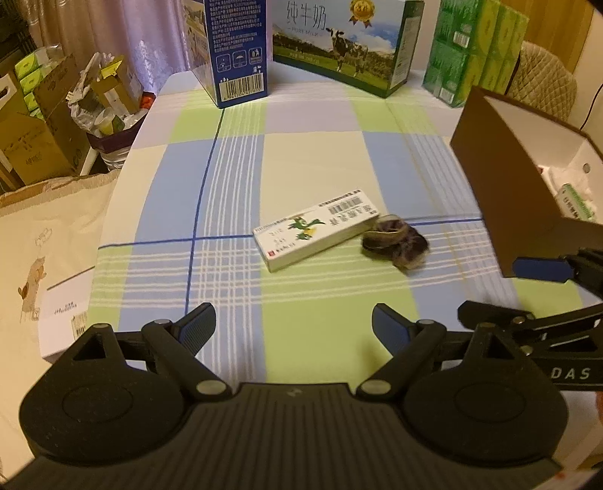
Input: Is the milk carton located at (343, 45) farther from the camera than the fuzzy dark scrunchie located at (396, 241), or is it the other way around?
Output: the milk carton
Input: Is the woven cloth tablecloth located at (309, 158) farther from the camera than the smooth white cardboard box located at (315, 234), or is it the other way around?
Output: the woven cloth tablecloth
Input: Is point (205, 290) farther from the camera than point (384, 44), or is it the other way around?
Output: point (384, 44)
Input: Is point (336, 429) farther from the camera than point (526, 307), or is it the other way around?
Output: point (526, 307)
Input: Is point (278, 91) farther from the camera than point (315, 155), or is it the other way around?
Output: point (278, 91)
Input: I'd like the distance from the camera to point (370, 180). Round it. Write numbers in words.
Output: thirty-four centimetres
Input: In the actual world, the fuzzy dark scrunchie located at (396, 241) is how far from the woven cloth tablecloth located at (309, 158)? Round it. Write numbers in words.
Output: seventeen centimetres
